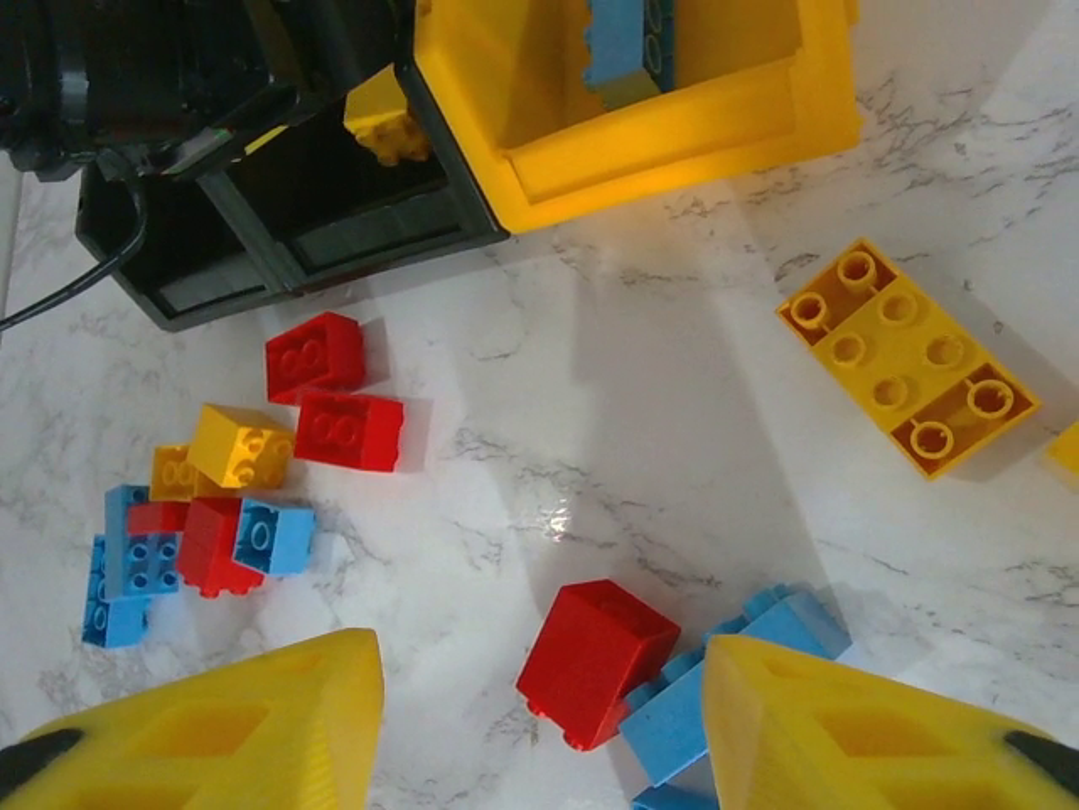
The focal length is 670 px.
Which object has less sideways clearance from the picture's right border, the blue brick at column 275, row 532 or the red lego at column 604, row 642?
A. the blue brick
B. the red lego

B

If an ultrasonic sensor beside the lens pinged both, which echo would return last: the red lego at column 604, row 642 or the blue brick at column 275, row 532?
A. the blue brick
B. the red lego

A

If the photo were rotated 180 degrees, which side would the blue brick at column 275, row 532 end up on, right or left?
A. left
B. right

B

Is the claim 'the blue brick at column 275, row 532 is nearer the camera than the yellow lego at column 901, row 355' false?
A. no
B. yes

B

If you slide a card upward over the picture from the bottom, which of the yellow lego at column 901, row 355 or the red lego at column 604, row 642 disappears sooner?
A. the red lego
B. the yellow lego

A

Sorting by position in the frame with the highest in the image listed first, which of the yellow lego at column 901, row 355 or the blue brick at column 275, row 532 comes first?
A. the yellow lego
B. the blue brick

A

